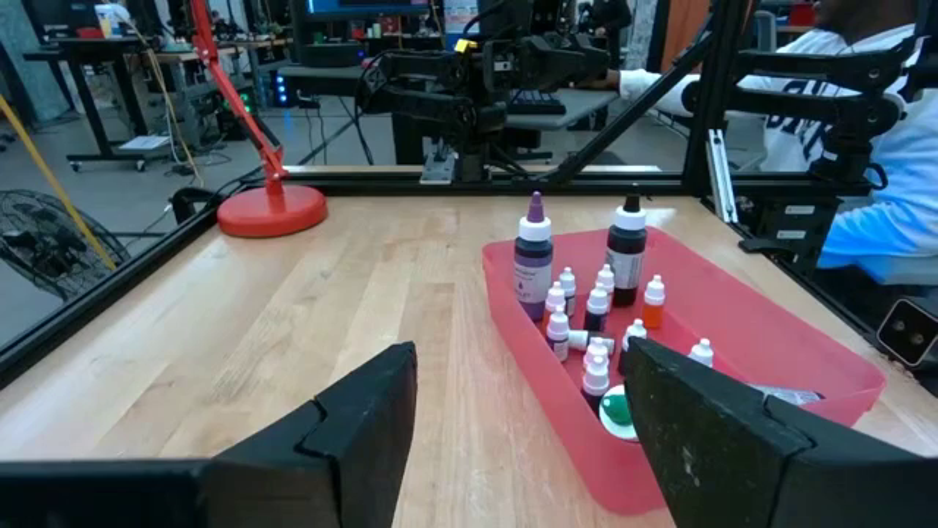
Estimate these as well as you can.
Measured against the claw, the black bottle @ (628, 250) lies right.
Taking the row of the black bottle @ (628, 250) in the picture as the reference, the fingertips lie below it.
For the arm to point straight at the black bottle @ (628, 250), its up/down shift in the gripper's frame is 3 in down.
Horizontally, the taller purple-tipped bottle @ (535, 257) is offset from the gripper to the right.
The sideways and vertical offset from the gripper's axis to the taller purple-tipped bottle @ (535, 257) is 2 in to the right and 3 in down.
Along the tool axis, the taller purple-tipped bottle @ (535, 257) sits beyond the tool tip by 12 in.
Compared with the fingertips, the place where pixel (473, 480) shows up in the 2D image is lower.
